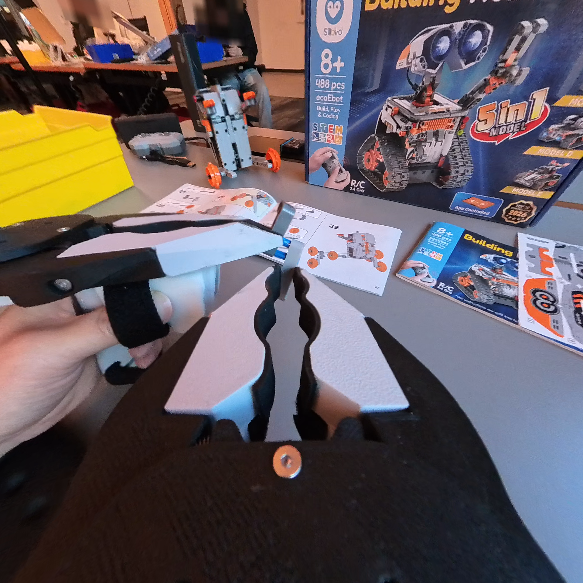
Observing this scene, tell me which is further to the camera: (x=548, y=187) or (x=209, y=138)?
(x=209, y=138)

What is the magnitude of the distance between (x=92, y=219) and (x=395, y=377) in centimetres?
18.0

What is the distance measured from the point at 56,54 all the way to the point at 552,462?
402.3 cm

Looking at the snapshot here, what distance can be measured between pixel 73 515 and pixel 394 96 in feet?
1.304

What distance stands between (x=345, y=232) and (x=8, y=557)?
35.3 cm

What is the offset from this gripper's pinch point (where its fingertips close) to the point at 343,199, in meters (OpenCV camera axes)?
(0.083, -0.128, 0.225)

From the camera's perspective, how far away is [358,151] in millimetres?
346

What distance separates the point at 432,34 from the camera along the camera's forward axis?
9.52 inches

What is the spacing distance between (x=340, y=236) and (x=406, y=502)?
11.62 inches

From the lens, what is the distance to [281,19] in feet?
16.226

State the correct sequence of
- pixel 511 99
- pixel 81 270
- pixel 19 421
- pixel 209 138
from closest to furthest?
1. pixel 81 270
2. pixel 19 421
3. pixel 511 99
4. pixel 209 138

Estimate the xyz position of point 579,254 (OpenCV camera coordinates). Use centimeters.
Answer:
(32.4, -4.1, 27.5)

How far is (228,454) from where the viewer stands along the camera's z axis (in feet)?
0.168

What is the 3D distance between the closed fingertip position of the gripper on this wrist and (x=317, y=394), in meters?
0.093

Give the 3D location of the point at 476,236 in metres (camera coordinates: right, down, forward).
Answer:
(0.226, -0.067, 0.298)

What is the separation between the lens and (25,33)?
2.820 m

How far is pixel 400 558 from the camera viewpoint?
0.039 meters

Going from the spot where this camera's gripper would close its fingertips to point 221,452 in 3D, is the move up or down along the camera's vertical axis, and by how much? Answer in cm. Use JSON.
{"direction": "down", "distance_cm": 4.7}

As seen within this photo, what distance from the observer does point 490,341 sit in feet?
0.682

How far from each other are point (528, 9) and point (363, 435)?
1.185 ft

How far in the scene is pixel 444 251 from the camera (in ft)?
0.922

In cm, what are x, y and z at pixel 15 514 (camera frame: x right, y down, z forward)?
(-14.3, 11.5, 12.6)

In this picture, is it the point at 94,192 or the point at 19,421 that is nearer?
the point at 19,421

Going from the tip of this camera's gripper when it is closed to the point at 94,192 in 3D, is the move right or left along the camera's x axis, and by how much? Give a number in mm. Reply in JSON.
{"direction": "left", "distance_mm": 309}

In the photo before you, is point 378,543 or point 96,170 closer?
point 378,543

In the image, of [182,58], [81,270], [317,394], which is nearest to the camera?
[317,394]

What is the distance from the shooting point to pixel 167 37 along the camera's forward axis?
5.887ft
